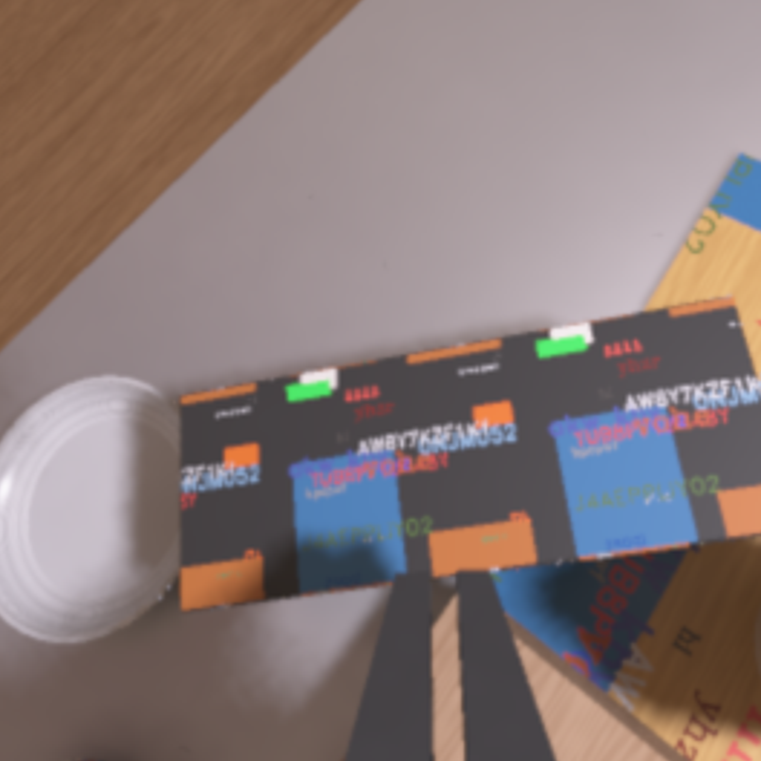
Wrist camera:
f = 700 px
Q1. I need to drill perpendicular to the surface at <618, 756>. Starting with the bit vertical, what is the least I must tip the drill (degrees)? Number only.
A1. 0

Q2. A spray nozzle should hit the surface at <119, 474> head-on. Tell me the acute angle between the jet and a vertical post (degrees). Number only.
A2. 0

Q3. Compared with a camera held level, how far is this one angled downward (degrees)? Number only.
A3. 69

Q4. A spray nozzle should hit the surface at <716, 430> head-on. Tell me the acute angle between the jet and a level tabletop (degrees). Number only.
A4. 90

